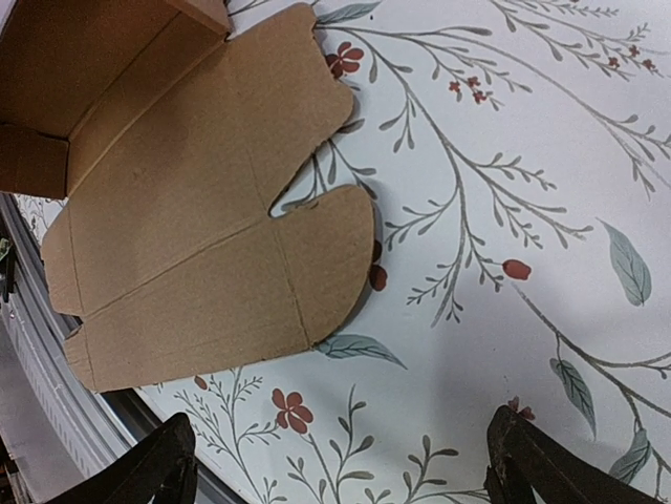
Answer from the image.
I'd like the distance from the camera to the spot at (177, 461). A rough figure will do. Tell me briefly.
Approximately 3 inches.
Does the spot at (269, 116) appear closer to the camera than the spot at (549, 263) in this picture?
No.
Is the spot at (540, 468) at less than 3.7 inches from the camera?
Yes.
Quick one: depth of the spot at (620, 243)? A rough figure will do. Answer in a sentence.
The camera is 3 inches from the spot at (620, 243).
